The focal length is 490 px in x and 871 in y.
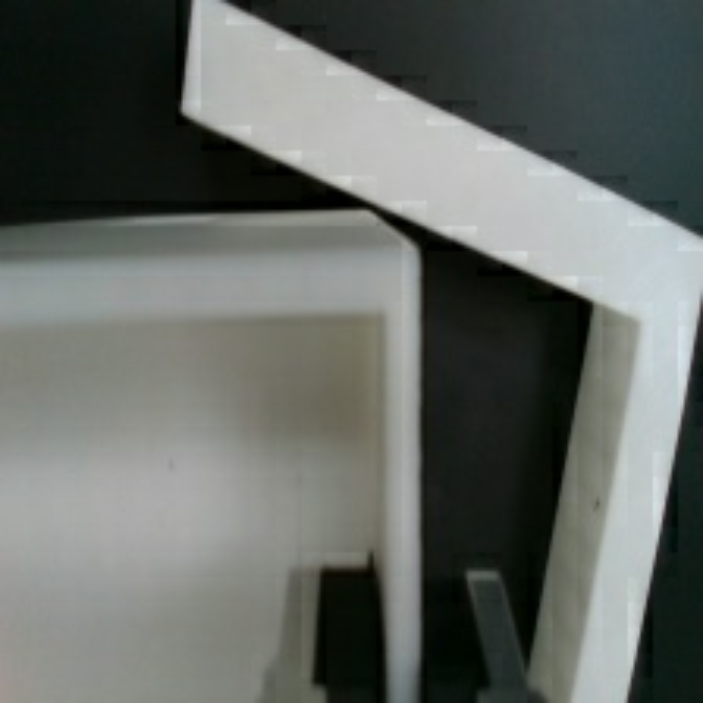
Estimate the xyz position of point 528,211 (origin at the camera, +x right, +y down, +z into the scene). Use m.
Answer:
(0.055, -0.024, 0.157)

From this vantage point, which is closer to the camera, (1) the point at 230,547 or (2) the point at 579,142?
(1) the point at 230,547

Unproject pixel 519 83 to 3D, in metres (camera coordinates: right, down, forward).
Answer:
(0.060, -0.055, 0.183)

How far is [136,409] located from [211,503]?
18 mm

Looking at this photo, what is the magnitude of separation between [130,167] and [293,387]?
0.106m

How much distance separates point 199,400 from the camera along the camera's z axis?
0.327ft

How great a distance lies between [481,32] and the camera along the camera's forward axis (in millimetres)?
180

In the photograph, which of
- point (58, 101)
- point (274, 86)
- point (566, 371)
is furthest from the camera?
point (566, 371)

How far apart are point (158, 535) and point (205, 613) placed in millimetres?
13

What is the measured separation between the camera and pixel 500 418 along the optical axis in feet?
0.636

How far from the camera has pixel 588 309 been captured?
7.58 inches

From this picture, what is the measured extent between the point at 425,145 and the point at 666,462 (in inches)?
4.08

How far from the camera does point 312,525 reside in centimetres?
10.3

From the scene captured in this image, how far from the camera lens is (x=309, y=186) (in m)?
0.180

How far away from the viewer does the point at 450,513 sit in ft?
0.643

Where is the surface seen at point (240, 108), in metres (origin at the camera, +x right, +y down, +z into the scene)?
(-0.034, -0.039, 0.146)

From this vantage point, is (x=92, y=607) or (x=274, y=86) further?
(x=274, y=86)

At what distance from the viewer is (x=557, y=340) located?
0.633ft

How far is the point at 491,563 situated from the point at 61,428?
0.513 feet

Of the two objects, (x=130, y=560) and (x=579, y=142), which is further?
(x=579, y=142)

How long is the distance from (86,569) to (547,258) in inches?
5.37

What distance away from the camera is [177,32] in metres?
0.171

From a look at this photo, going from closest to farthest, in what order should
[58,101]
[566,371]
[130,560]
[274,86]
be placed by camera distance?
1. [130,560]
2. [274,86]
3. [58,101]
4. [566,371]
